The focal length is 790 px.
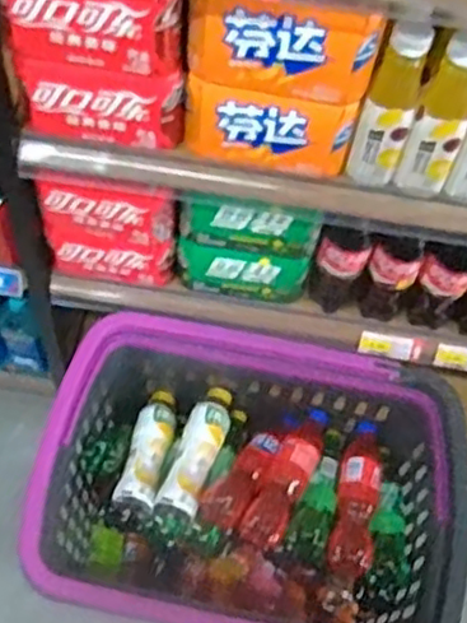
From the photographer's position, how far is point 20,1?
78.1 cm

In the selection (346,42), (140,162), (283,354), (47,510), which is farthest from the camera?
(283,354)

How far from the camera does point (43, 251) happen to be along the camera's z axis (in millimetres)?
1157

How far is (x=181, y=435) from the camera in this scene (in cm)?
128.2

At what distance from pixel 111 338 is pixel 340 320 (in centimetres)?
34.9

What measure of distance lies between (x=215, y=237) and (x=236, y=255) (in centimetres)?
4.8

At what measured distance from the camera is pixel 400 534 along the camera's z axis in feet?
4.015

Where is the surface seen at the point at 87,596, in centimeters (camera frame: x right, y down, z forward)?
(-19.8, 38.4, 106.0)

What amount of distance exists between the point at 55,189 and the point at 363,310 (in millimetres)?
489

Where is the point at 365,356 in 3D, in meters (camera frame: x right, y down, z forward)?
(0.202, 0.069, 1.223)

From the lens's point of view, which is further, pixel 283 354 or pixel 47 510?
pixel 283 354

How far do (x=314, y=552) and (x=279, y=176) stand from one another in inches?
22.79

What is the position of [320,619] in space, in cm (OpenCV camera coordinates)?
(14.9, 53.5, 138.4)

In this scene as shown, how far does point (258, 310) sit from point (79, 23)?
553 mm

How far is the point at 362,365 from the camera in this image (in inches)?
48.40

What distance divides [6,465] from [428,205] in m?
0.975

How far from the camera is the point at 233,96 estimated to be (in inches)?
33.62

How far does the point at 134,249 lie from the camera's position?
3.635ft

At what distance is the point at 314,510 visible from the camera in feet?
4.065

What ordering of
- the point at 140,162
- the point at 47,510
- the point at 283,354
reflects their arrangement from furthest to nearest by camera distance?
the point at 283,354
the point at 47,510
the point at 140,162

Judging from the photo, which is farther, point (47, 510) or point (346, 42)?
point (47, 510)

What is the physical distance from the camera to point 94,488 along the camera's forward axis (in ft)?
4.372
